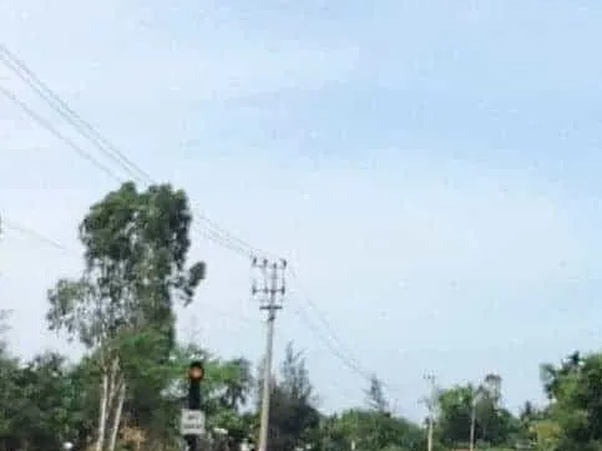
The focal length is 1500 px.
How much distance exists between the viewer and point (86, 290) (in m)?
68.0

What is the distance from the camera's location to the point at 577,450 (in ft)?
256

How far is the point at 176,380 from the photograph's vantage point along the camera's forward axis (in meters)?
71.1

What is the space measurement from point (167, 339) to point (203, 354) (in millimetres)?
4853

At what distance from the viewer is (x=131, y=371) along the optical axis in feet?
218

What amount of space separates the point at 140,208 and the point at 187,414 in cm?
3420

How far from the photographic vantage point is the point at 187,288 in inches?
2717

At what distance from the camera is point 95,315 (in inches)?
2675

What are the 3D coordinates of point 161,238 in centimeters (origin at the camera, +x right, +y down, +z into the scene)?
(-629, 59, 6829)

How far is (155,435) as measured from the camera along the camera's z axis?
2862 inches

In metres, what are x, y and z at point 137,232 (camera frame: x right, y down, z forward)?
(-7.34, 0.31, 68.17)

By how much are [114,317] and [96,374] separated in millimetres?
7154

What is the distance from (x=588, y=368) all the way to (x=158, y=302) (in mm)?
23719

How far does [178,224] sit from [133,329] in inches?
211

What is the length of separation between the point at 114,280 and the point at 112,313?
4.78 ft

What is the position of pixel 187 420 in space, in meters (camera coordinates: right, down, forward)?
(-2.61, 4.49, 34.73)

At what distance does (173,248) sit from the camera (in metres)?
68.9

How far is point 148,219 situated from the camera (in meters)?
68.1
